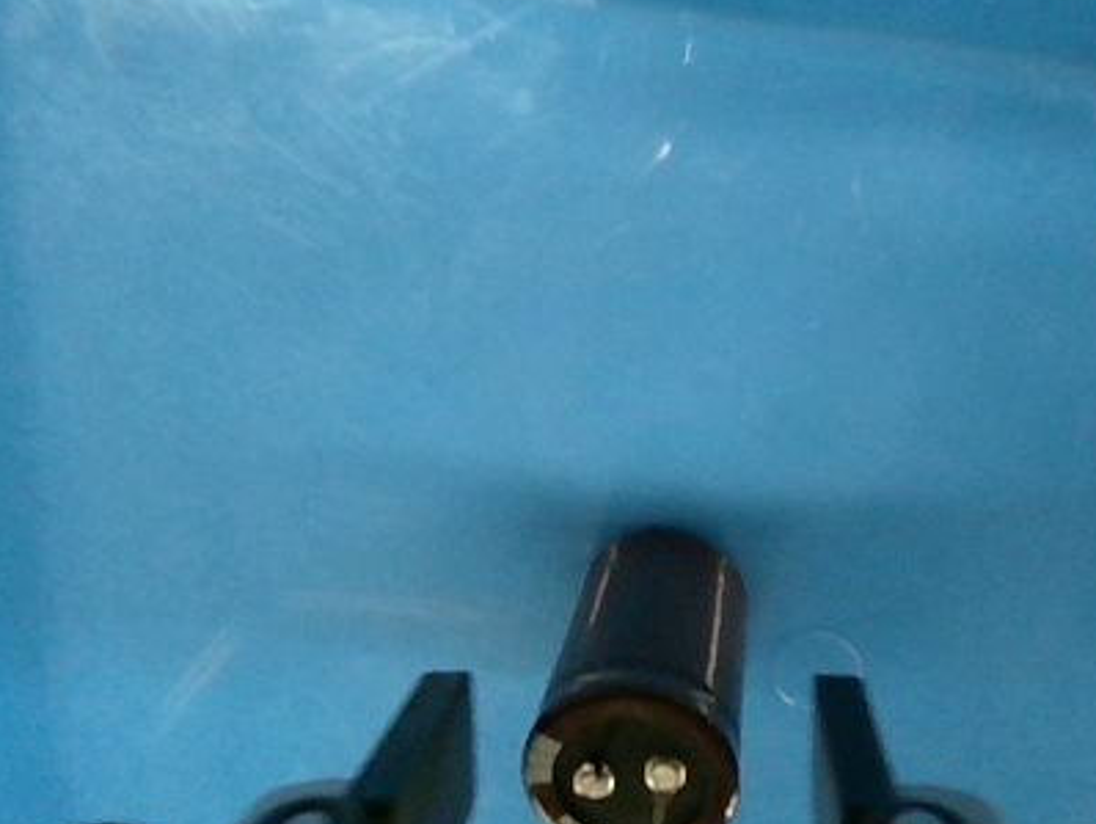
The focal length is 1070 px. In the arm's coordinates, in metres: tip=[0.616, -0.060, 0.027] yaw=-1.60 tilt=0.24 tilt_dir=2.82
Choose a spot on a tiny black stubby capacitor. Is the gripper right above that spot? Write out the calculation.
Tiny black stubby capacitor: pixel (637, 695)
Spot straight below the gripper: (638, 768)
Gap right in the image ≈ 0.004 m
Gap up in the image ≈ 0.027 m
Image right, in the arm's axes = (cos(yaw), sin(yaw)) = (cos(-1.60), sin(-1.60)) = (-0.029, -1.000)
Image up, in the arm's axes = (-sin(yaw), cos(yaw)) = (1.000, -0.029)
Move = gap right × image right + gap up × image up = 0.004 × (-0.029, -1.000) + 0.027 × (1.000, -0.029) = (0.027, -0.005) m
Target = tip + move = (0.616, -0.060) + (0.027, -0.005) = (0.643, -0.065) m
Length of the move = √(0.027² + (-0.005)²) = 0.027 m
Lined up (within 0.02 m)? 0.027 ≥ 0.02, so no
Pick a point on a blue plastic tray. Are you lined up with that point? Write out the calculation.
Blue plastic tray: pixel (973, 50)
Spot straight below the gripper: (638, 768)
Gap right in the image ≈ 0.050 m
Gap up in the image ≈ 0.105 m
Image right, in the arm's axes = (cos(yaw), sin(yaw)) = (cos(-1.60), sin(-1.60)) = (-0.029, -1.000)
Image up, in the arm's axes = (-sin(yaw), cos(yaw)) = (1.000, -0.029)
Move = gap right × image right + gap up × image up = 0.050 × (-0.029, -1.000) + 0.105 × (1.000, -0.029) = (0.104, -0.053) m
Target = tip + move = (0.616, -0.060) + (0.104, -0.053) = (0.720, -0.113) m
Length of the move = √(0.104² + (-0.053)²) = 0.117 m
Lined up (within 0.02 m)? 0.117 ≥ 0.02, so no
